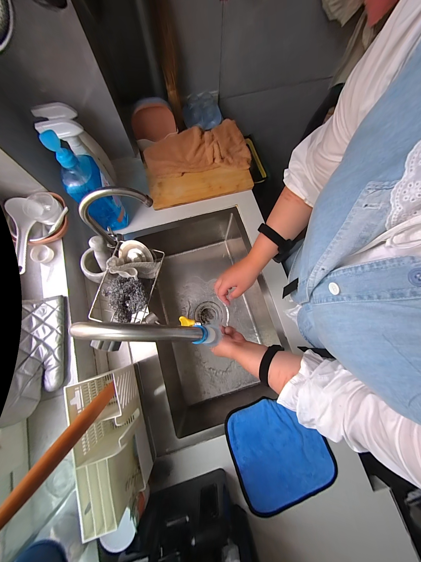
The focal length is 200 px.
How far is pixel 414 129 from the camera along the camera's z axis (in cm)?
16.5

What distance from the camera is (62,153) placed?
43.0 centimetres

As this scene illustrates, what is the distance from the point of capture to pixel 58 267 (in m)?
0.532

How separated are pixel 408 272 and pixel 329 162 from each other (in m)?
0.207

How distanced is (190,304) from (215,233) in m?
0.309

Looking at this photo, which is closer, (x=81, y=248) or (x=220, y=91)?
(x=81, y=248)

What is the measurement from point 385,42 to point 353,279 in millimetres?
215

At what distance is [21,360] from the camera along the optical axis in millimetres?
417

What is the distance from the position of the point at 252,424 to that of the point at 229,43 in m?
1.218

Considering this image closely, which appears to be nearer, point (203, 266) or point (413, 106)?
point (413, 106)

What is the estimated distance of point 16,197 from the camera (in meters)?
0.509

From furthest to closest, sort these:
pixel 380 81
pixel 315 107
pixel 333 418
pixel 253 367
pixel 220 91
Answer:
pixel 315 107 > pixel 220 91 > pixel 253 367 > pixel 333 418 > pixel 380 81

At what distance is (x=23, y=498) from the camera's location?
262mm

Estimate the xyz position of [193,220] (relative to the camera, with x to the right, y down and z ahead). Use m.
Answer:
(-0.060, -0.211, 0.692)

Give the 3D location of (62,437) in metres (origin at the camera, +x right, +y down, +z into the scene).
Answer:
(-0.252, 0.265, 0.335)

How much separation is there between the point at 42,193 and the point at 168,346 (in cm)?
59.3

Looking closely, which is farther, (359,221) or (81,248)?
(81,248)

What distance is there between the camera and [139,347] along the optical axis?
58.1 cm

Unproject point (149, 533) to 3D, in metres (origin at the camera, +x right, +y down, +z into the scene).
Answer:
(-0.119, 0.491, 0.383)

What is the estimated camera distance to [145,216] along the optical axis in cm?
68.2

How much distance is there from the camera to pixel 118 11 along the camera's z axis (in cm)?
49.4

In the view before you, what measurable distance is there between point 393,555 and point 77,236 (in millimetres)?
1239

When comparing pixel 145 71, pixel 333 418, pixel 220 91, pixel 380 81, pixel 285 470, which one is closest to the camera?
pixel 380 81
